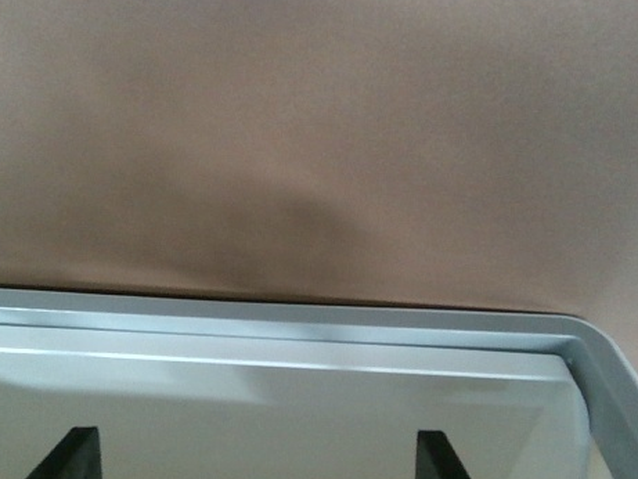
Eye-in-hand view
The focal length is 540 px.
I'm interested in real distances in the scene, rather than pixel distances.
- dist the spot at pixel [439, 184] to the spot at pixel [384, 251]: 3.1 centimeters
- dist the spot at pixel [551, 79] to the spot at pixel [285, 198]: 8.6 centimeters
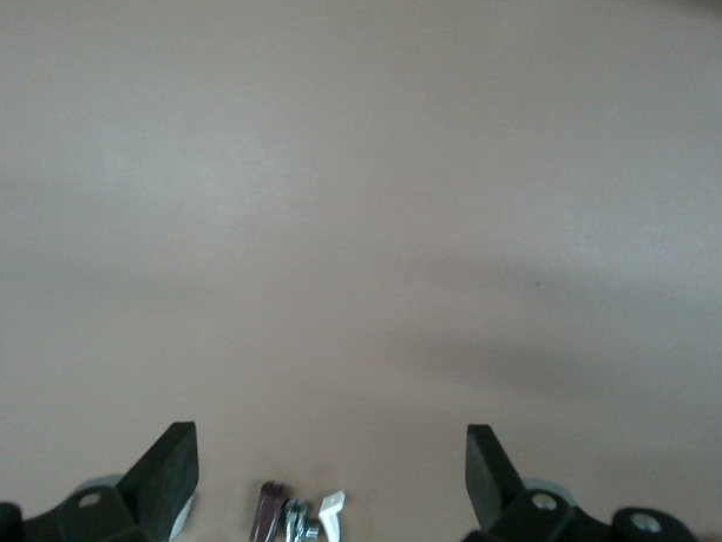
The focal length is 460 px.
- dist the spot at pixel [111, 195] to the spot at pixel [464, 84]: 36.8 centimeters
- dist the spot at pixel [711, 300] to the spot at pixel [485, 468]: 46.4 centimeters
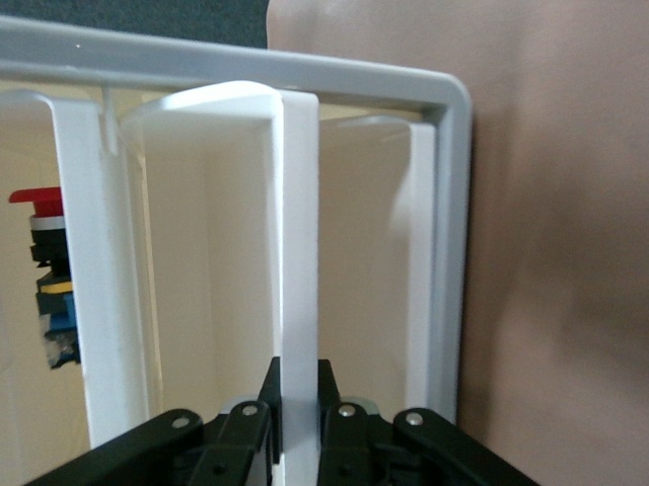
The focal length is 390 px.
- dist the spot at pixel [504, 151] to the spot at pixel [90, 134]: 15.5 centimeters
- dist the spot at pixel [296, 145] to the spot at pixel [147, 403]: 11.7 centimeters
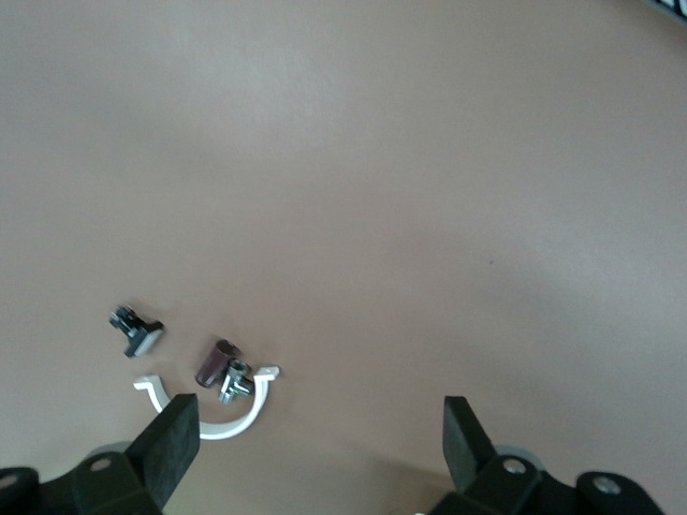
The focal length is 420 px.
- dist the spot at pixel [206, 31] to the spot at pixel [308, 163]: 18.6 centimeters
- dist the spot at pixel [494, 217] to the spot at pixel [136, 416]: 56.0 centimeters
